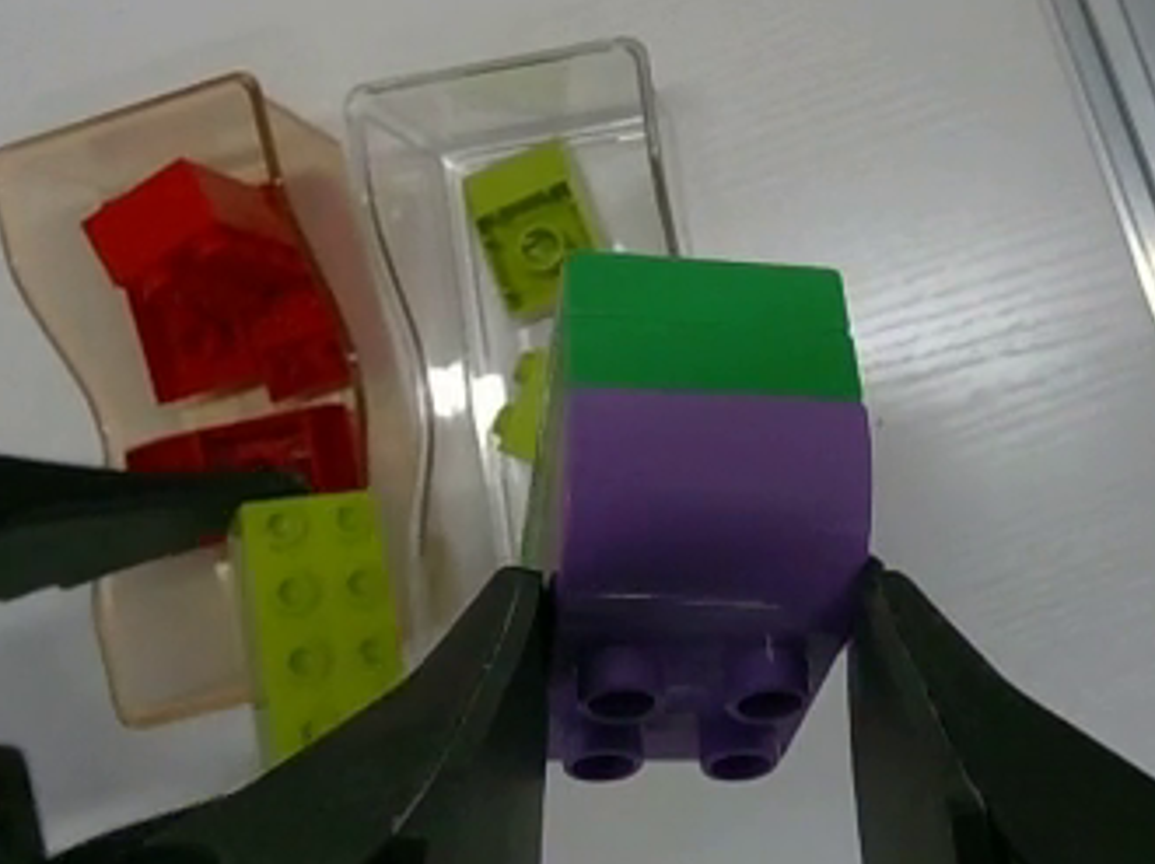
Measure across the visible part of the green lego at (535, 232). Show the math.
Physical span ≈ 3.3 cm
Endpoints: (484, 255), (587, 211)
Span in pixels = √((587 - 484)² + (255 - 211)²) = 112 px
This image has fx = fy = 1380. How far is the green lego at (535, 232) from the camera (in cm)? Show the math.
Depth = focal length · physical span / span in pixels = 1380 · 3.3 / 112 = 40.7 cm
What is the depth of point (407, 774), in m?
0.087
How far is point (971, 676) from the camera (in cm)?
10.7
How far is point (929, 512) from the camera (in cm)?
40.1
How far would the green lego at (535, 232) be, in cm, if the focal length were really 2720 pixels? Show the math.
Depth = focal length · physical span / span in pixels = 2720 · 3.3 / 112 = 80.1 cm
